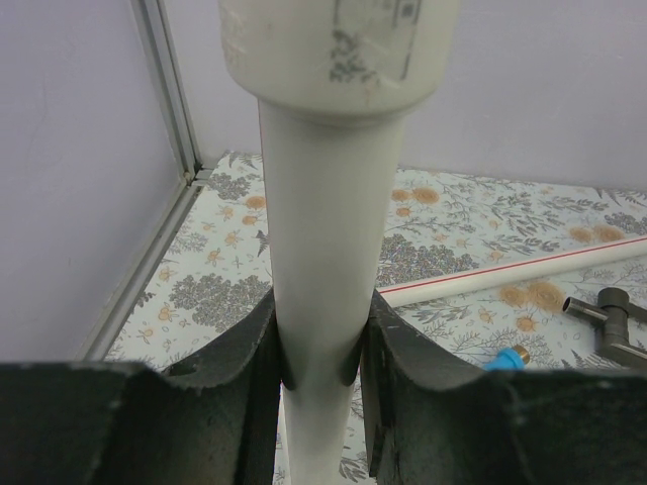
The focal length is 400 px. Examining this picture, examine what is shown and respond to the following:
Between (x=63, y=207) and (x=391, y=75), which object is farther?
(x=63, y=207)

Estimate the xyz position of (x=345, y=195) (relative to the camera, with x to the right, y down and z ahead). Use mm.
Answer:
(3, -9, 78)

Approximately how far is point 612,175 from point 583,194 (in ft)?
0.183

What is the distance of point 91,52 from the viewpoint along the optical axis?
0.430 m

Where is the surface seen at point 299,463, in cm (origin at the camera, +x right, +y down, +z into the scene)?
(-1.2, 9.2, 16.4)

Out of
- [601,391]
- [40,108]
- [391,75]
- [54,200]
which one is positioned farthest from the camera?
[54,200]

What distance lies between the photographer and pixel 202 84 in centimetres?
59.1

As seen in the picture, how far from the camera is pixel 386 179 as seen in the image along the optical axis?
80 mm

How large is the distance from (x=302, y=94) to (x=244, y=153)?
640mm

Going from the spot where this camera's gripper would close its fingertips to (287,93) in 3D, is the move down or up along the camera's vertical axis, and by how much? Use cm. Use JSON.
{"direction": "up", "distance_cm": 4.3}

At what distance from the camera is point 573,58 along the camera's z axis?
511 millimetres

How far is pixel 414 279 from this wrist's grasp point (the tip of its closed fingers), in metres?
0.353

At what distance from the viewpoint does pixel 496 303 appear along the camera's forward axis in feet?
1.519

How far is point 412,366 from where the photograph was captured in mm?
75

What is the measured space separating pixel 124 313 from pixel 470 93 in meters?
0.536

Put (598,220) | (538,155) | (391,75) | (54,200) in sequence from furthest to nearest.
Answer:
1. (538,155)
2. (598,220)
3. (54,200)
4. (391,75)

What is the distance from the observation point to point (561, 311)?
1.499 feet

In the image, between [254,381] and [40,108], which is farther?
[40,108]

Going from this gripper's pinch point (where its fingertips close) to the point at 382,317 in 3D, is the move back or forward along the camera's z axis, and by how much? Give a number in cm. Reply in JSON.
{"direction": "back", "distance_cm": 4.0}

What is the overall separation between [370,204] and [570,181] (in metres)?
0.676

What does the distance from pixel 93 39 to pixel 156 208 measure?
0.244 m

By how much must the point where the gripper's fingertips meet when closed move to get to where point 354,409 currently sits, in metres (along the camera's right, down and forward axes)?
(0.025, 0.138, 0.225)

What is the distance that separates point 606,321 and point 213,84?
595 millimetres

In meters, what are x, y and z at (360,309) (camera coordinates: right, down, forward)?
(0.008, 0.018, 0.106)

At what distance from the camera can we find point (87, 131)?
0.439 metres

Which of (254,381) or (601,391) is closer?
(601,391)

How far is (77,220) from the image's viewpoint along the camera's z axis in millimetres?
438
